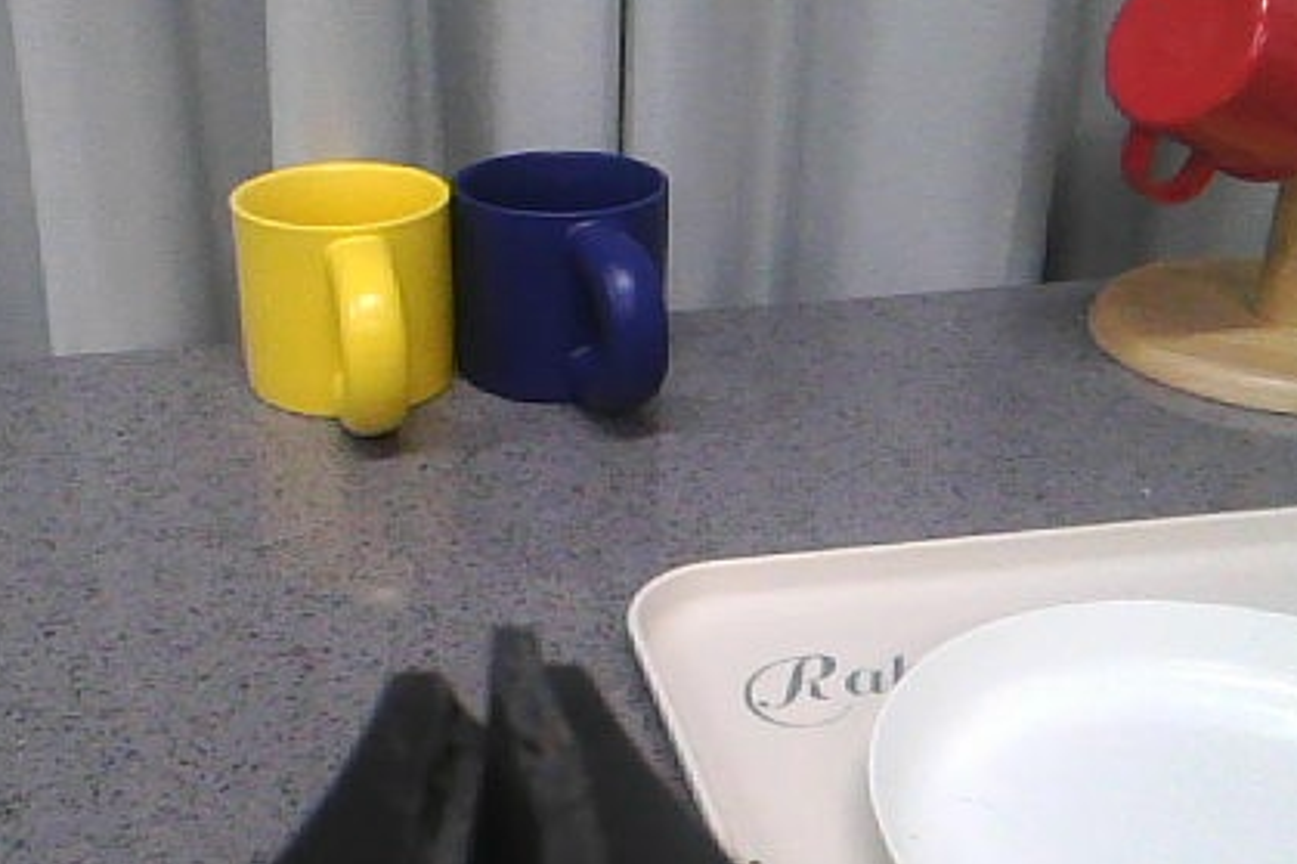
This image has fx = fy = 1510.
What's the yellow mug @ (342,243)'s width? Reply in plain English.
My estimate is 8.4 cm.
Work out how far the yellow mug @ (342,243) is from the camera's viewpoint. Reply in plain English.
56.7 cm from the camera.
